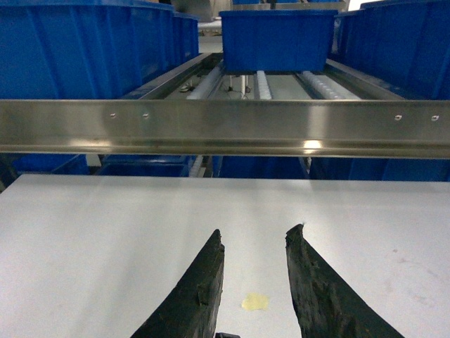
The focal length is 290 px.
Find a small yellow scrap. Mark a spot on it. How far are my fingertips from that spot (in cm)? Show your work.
Where the fingertips would meet: pixel (255, 239), depth ≈ 10.1 cm
Small yellow scrap: pixel (254, 302), depth ≈ 36.4 cm
Ahead = object depth − fingertip depth = 36.4 − 10.1 = 26.3 cm
Right of the fingertips ≈ 2.3 cm
Down from the fingertips ≈ 14.0 cm
Total distance = √(ahead² + right² + down²) = √(26.3² + 2.3² + 14.0²) = 29.9 cm
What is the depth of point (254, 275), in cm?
39.7
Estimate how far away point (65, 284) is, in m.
0.393
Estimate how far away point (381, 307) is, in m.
0.361
